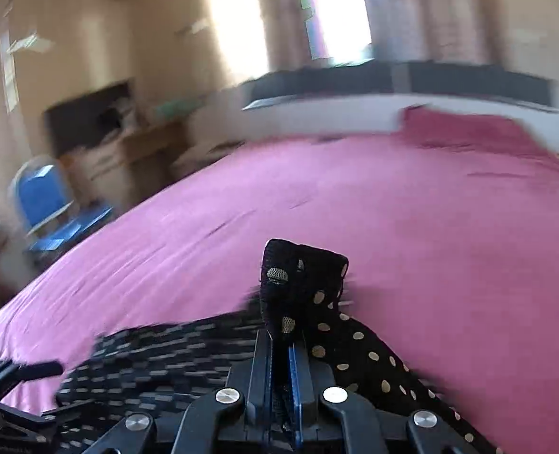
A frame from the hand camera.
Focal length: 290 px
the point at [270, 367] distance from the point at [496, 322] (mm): 309
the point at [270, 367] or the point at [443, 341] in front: point at [270, 367]
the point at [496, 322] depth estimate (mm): 254
